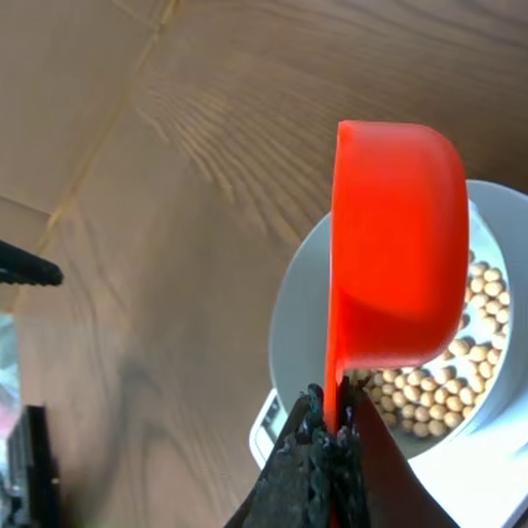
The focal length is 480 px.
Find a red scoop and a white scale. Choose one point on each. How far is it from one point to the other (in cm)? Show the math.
Red scoop: pixel (401, 188), depth: about 9.6 cm
White scale: pixel (486, 475), depth: about 20.2 cm
Difference in the image plane: about 12.0 cm
Depth difference = 20.2 - 9.6 = 10.6 cm
Distance = sqrt(difference in the image plane^2 + depth difference^2) = sqrt(12.0^2 + 10.6^2) = 16.0 cm
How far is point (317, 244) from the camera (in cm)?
23.7
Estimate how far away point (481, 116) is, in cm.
29.5
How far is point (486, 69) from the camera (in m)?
0.305
